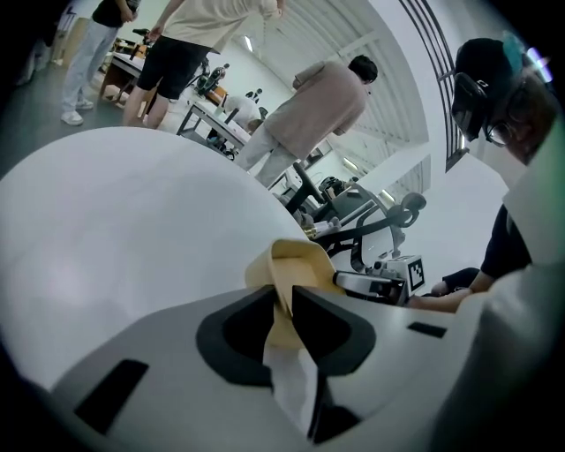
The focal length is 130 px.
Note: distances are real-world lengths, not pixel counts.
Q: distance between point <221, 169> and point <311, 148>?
76.3 cm
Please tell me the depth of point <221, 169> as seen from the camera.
21.2 cm
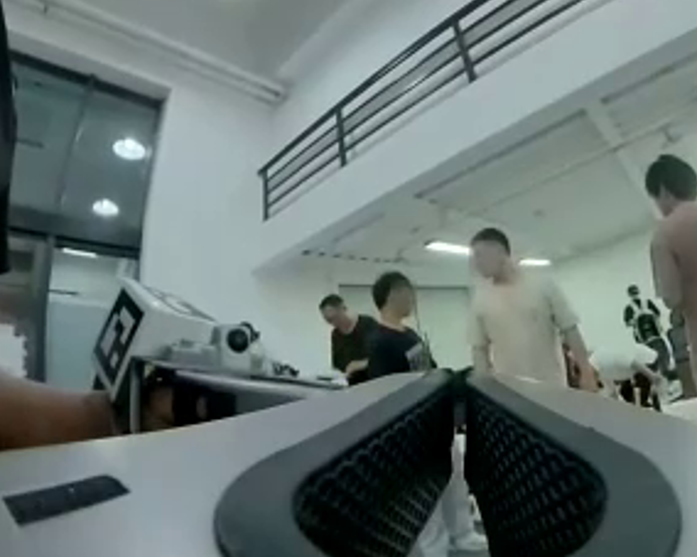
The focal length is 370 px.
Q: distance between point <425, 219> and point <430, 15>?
211.9 cm
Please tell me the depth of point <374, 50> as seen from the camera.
335.5 cm
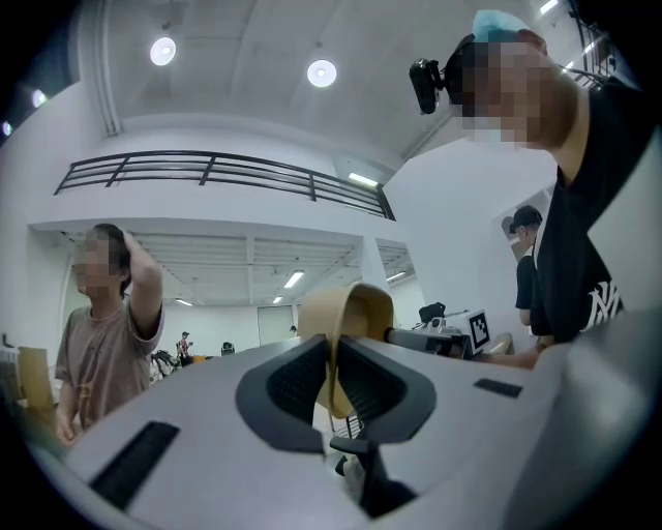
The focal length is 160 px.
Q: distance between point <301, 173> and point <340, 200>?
78.3 cm
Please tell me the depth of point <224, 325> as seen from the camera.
445.3 cm
